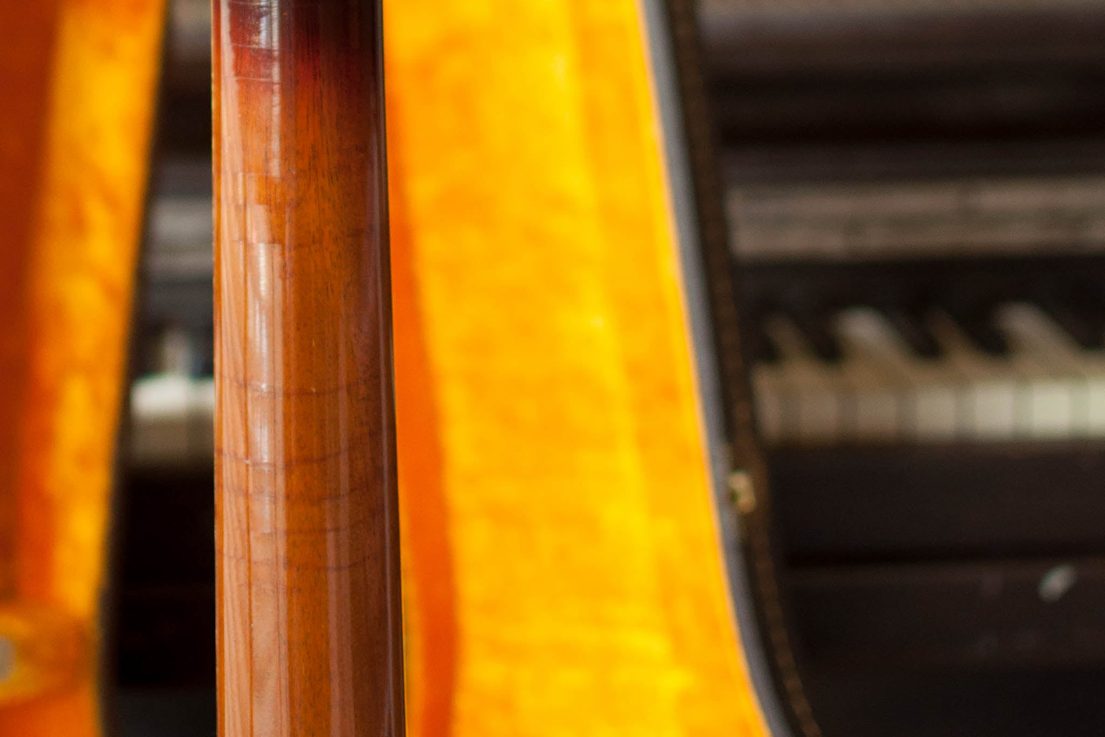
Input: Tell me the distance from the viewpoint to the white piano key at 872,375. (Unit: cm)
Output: 107.3 centimetres or so.
